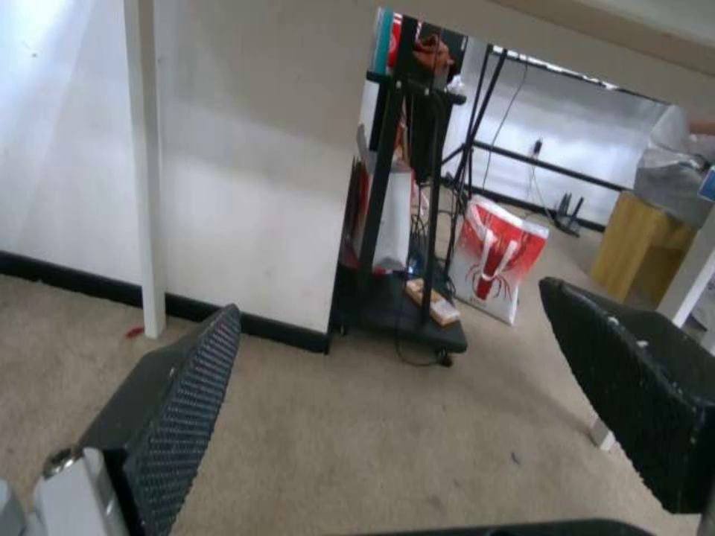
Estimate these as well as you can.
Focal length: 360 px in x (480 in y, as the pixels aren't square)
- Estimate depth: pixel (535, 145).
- The camera is 2.744 m from pixel (535, 145).
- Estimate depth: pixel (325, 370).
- The camera is 0.930 m from pixel (325, 370).
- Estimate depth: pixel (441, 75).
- The camera is 0.902 m from pixel (441, 75).
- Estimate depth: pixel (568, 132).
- The camera is 2.706 m from pixel (568, 132).
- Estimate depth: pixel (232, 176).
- The camera is 0.822 m from pixel (232, 176).
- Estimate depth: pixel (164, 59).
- The camera is 0.741 m from pixel (164, 59).
